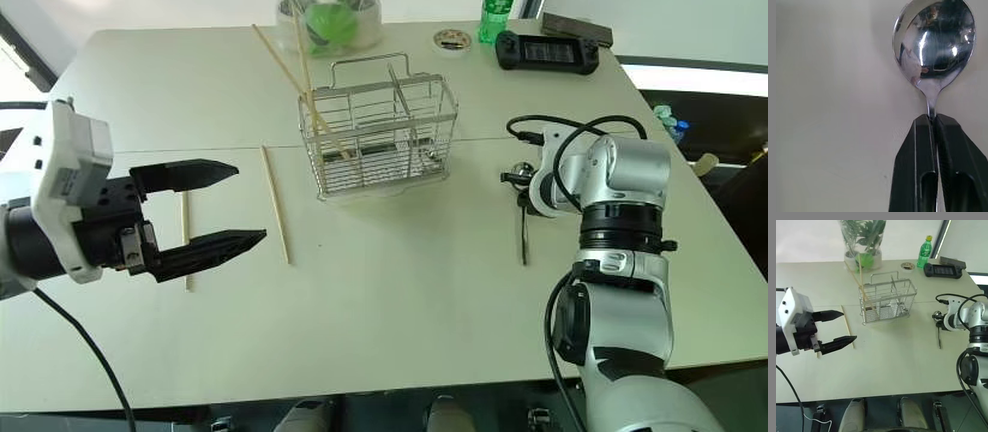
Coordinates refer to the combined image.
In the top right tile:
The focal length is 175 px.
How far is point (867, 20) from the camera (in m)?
0.115
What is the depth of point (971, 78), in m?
0.104
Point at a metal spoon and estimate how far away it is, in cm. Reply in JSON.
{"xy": [935, 44], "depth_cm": 9.6}
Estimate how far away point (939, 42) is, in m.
0.096
